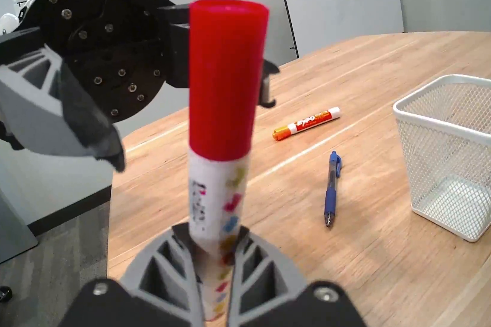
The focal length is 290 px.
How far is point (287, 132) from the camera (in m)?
0.473
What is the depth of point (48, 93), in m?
0.085
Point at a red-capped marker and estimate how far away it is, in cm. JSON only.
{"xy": [226, 94], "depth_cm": 6.9}
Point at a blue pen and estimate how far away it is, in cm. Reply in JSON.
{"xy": [331, 190], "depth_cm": 31.6}
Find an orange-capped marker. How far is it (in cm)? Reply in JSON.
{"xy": [306, 122], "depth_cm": 47.3}
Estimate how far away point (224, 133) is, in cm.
7.6
